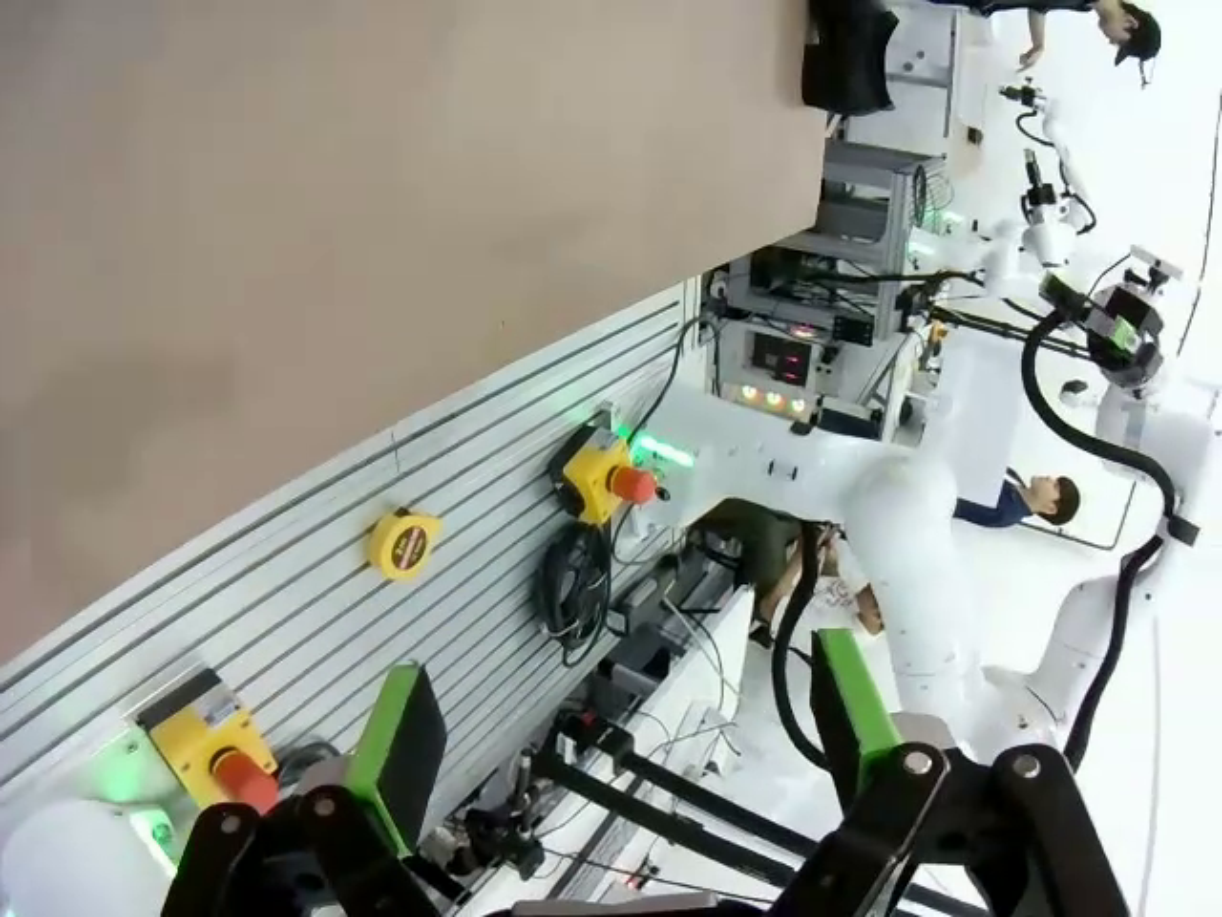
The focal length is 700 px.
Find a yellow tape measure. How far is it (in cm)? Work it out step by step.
Position in the image: (405, 543)
Opposite edges: (385, 577), (414, 510)
Size in the image = √((414 − 385)² + (577 − 510)²) = 73 px
True size ≈ 6.1 cm
Depth = focal length × true size / size in the image = 700 × 6.1 / 73 = 58.5 cm
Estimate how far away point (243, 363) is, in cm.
27.3
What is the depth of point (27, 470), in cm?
19.6
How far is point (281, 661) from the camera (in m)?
0.505
